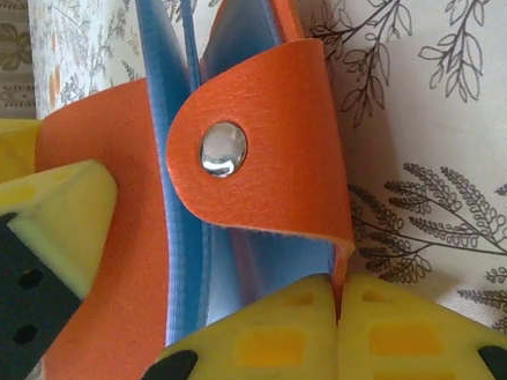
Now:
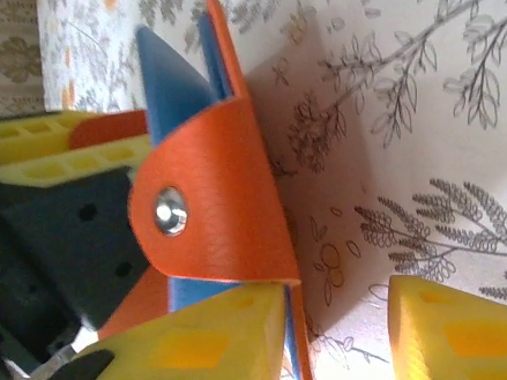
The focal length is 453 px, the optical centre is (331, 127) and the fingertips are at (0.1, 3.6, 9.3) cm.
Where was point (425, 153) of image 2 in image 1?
[398, 133]
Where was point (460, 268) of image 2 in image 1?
[436, 267]
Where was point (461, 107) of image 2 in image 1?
[438, 78]
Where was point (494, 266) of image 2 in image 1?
[475, 265]
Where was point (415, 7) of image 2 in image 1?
out of view
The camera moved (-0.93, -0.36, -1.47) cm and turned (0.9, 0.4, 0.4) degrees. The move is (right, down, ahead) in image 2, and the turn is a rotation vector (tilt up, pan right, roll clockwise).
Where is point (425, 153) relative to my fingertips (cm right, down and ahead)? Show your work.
Match in image 1: (398, 133)
Lens distortion: small
Without the rotation = (398, 133) rotated by (-0.9, -0.4, -0.4) degrees = (395, 140)
Disparity in x = 395 - 425 = -30 px
Pixels from centre = 395 - 331 = 64 px
Depth = (focal length * move right - pixels from centre * move ahead) / disparity = (453 * (-0.93) - 64 * (-1.47)) / (-30) = (-421.29 - (-94.08)) / (-30) = -327.21 / (-30) = 10.9 cm
Right of the camera = (x - centre x) * depth / focal length = (425 - 331) * 10.9 / 453 = 2.3 cm
Down from the camera = (y - centre y) * depth / focal length = (153 - 127) * 10.9 / 453 = 0.6 cm
Offset = (right, down, depth) - fingertips = (2.3, 0.6, 10.9) - (0.1, 3.6, 9.3) = (2.2, -3.0, 1.6) cm
Between the fingers? no
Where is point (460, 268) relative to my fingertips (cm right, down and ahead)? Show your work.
Match in image 1: (436, 267)
Lens distortion: small
Without the rotation = (436, 267) rotated by (-0.9, -0.4, -0.4) degrees = (434, 274)
Disparity in x = 434 - 460 = -26 px
Pixels from centre = 434 - 331 = 103 px
Depth = (focal length * move right - pixels from centre * move ahead) / disparity = (453 * (-0.93) - 103 * (-1.47)) / (-26) = (-421.29 - (-151.41)) / (-26) = -269.88 / (-26) = 10.4 cm
Right of the camera = (x - centre x) * depth / focal length = (460 - 331) * 10.4 / 453 = 3.0 cm
Down from the camera = (y - centre y) * depth / focal length = (268 - 127) * 10.4 / 453 = 3.2 cm
Offset = (right, down, depth) - fingertips = (3.0, 3.2, 10.4) - (0.1, 3.6, 9.3) = (2.9, -0.4, 1.1) cm
Between the fingers? maybe
